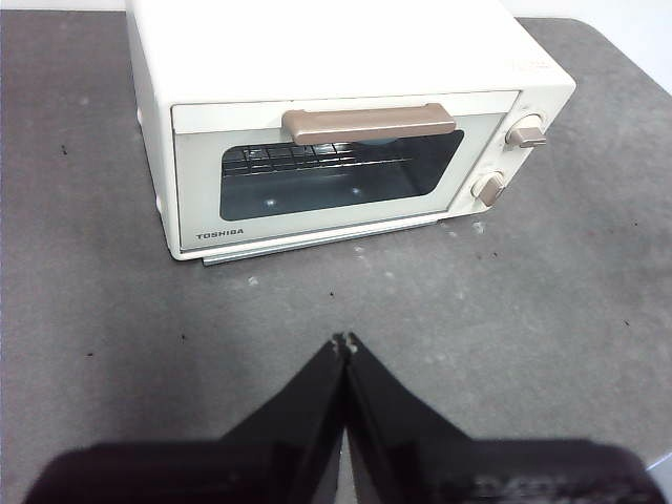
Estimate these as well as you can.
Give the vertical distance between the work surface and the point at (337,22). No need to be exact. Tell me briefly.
Measured up from the work surface, the point at (337,22) is at 0.20 m.
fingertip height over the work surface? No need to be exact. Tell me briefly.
The fingertips are 0.29 m off the work surface.
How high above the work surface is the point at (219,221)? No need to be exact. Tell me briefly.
The point at (219,221) is 0.07 m above the work surface.
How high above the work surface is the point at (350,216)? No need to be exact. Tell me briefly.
Relative to the work surface, the height of the point at (350,216) is 0.05 m.
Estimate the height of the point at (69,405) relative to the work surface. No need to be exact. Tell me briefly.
The point at (69,405) is 0.00 m above the work surface.
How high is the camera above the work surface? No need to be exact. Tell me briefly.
The lens's height over the work surface is 0.40 m.
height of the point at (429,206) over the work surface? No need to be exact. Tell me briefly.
The point at (429,206) is 0.05 m above the work surface.
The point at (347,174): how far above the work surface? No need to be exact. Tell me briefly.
Measured up from the work surface, the point at (347,174) is at 0.04 m.
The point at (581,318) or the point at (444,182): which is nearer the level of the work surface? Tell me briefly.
Of the point at (581,318) and the point at (444,182), the point at (581,318) is lower.
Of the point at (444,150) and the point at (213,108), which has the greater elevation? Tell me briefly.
The one that's higher is the point at (213,108).
